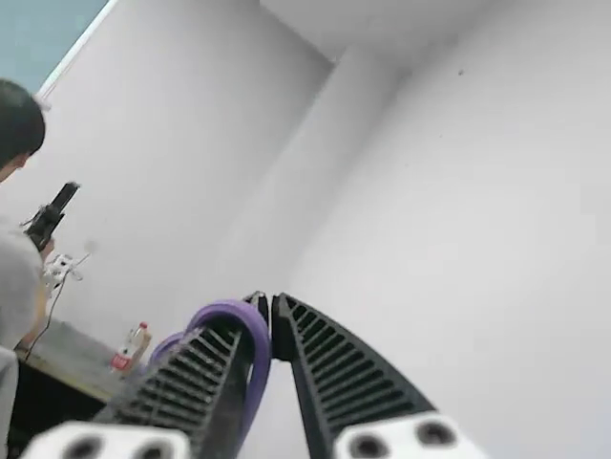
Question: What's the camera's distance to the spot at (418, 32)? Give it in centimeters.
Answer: roughly 219.1 cm

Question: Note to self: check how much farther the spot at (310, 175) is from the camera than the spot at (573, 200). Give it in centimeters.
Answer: roughly 128.5 cm

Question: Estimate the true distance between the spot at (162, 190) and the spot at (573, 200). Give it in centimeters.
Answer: roughly 167.2 cm

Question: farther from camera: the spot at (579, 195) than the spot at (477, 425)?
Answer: yes

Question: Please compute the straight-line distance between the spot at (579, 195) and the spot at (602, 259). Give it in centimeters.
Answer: roughly 19.6 cm

